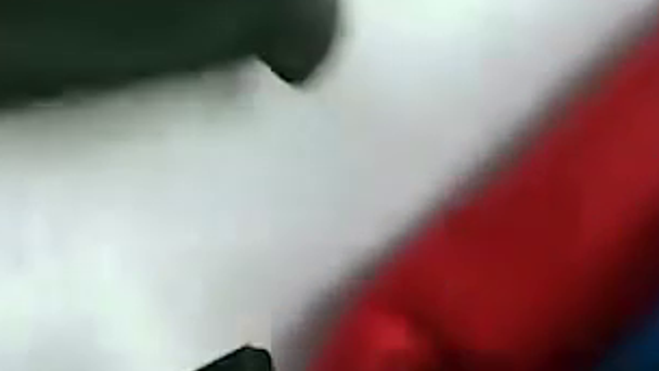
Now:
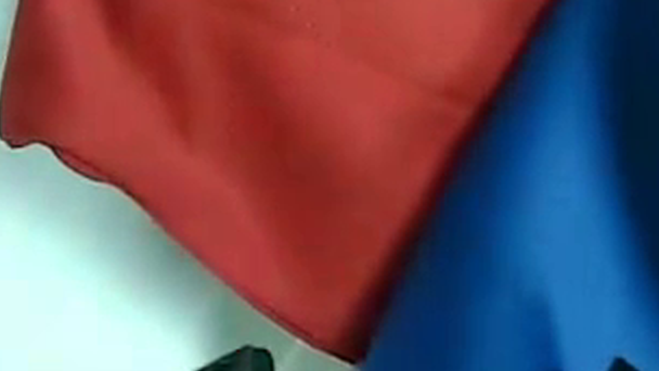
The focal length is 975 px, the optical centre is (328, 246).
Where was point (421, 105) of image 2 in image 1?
out of view
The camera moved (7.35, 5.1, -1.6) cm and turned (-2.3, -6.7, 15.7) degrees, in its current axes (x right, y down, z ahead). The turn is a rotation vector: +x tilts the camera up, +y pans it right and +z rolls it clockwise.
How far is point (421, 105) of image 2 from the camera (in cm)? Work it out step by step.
In image 1: out of view, so can't triangulate
Depth by eye ≈ 15.8 cm
